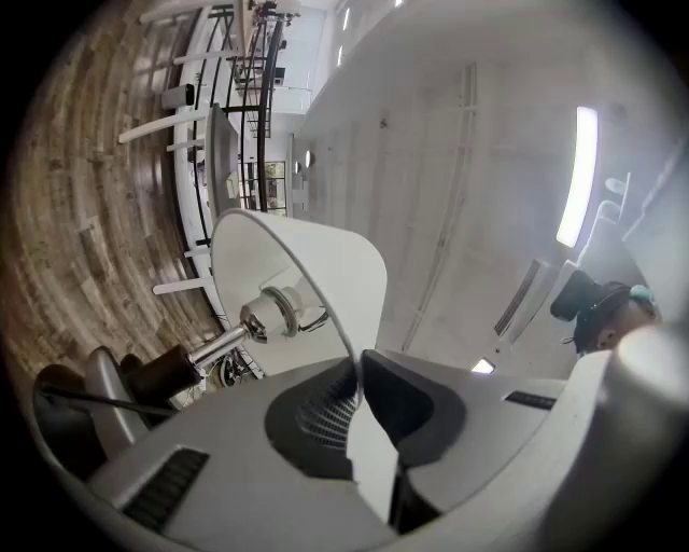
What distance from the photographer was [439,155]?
1.947 metres

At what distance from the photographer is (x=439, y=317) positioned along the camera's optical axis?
2.678 metres

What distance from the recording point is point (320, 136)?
438.3 cm

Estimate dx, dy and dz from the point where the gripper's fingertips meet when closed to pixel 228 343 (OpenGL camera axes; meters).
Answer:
(-0.122, -0.012, -0.017)

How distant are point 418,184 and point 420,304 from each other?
7.214ft

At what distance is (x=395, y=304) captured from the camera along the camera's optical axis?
3.651 meters

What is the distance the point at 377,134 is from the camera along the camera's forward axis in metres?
2.742

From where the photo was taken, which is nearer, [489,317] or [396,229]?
[489,317]

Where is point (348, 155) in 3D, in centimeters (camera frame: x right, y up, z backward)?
(-2.1, 314.5, -373.1)

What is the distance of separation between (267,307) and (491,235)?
8.277 feet

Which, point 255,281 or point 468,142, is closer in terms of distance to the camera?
point 255,281

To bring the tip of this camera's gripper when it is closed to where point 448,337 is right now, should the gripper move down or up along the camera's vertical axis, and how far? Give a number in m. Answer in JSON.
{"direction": "down", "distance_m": 1.098}

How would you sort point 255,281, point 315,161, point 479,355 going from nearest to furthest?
point 255,281, point 479,355, point 315,161

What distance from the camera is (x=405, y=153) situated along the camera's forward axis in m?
2.426

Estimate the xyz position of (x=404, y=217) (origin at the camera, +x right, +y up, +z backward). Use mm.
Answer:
(1047, 1093, -2901)

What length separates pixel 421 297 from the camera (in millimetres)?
2955

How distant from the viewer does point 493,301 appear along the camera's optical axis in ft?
6.017

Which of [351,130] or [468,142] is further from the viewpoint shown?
[351,130]

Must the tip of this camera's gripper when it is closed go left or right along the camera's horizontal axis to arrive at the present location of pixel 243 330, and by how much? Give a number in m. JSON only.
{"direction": "left", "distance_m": 0.108}

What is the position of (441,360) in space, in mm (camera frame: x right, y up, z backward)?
(1852, -1716, -2765)

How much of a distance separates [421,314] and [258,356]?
3310 millimetres

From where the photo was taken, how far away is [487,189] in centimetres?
155.0

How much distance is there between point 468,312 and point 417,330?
1.251 meters

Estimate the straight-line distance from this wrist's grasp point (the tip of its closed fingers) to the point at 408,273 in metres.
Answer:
3.231

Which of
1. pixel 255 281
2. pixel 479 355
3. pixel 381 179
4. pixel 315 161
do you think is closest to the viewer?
pixel 255 281

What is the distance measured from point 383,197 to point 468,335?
3073 mm

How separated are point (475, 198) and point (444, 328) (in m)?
2.179
